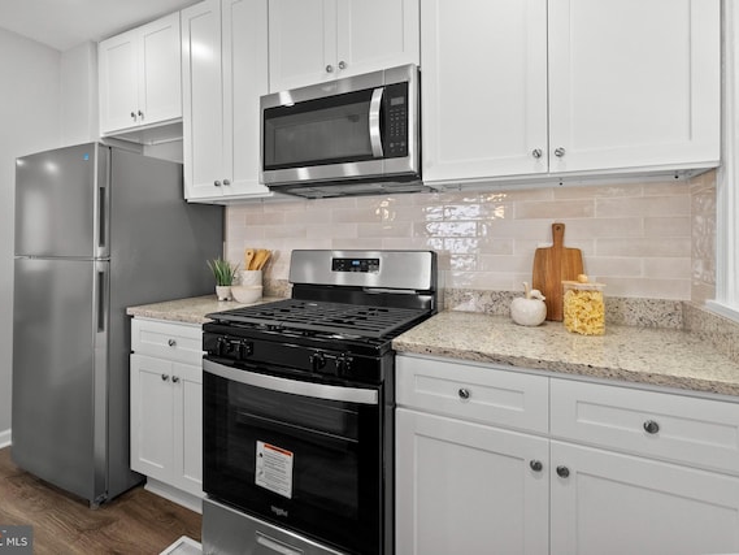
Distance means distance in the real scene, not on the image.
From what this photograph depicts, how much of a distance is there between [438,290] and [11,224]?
2.75m

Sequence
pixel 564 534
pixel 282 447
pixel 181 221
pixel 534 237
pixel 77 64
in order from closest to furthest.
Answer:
pixel 564 534 < pixel 282 447 < pixel 534 237 < pixel 181 221 < pixel 77 64

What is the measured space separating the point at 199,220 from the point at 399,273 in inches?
51.0

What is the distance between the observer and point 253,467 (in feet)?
5.47

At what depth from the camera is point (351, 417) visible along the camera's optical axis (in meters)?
1.46

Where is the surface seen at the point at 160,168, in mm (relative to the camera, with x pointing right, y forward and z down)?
(-1115, 2284, -580)

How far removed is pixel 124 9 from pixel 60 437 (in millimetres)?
2317

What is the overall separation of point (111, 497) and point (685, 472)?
2350mm

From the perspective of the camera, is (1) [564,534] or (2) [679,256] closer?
(1) [564,534]

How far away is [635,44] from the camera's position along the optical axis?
4.67 feet

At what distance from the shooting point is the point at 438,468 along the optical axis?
140 cm

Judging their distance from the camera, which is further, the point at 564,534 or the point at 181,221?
the point at 181,221

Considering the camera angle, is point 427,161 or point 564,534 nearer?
point 564,534

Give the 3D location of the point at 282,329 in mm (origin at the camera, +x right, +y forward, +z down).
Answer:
(-324, 1605, 193)

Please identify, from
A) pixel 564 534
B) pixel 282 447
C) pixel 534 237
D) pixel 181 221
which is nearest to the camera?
pixel 564 534

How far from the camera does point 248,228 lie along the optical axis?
2.63 metres

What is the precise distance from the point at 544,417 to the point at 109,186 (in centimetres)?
206

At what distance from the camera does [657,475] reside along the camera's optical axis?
1.13 m

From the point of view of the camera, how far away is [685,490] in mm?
1108

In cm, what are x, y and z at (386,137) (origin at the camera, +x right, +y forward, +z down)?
(7, 176, -57)

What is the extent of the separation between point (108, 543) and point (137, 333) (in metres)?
0.91

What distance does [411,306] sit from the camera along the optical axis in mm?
2002

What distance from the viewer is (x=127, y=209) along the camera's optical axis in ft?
6.92
